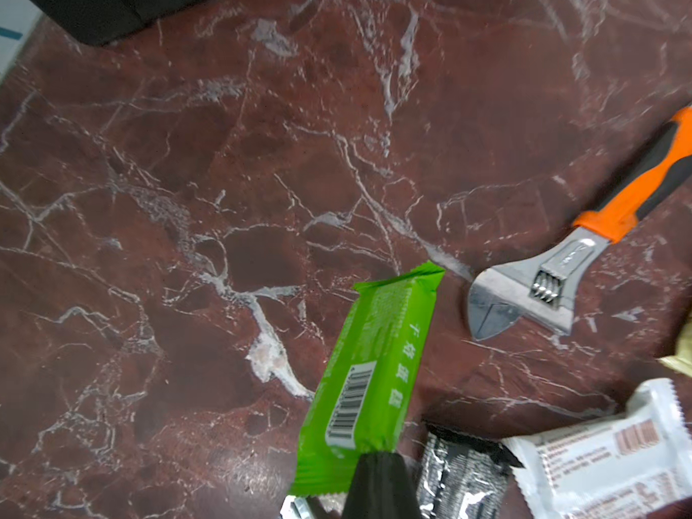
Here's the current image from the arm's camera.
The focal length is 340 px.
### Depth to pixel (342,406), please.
10.8 centimetres

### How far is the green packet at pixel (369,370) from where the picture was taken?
10.9 centimetres

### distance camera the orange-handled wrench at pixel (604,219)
17.2 centimetres

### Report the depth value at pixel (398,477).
7.9 centimetres

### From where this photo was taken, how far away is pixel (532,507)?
15.8 centimetres

